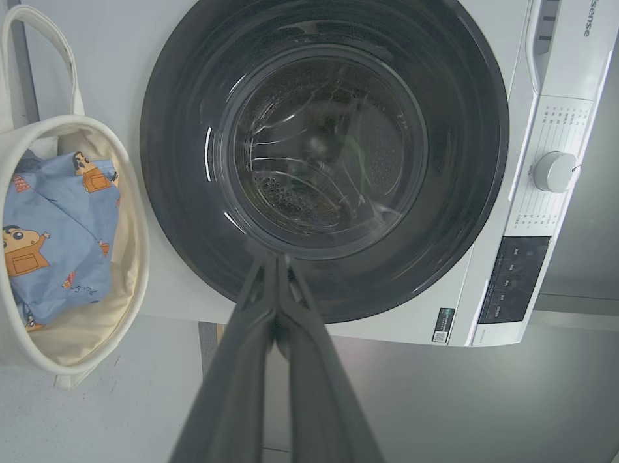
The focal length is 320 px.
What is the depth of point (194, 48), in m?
0.41
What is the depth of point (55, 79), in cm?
47.4
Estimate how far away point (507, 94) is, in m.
0.39
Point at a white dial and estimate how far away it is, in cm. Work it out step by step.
Pixel: (554, 171)
Endpoints: (549, 191), (557, 151)
Span in pixels = √((557 − 549)² + (191 − 151)²) = 41 px
Physical span ≈ 5.8 cm
Distance = focal length × physical span / span in pixels = 320 × 5.8 / 41 = 45.3 cm
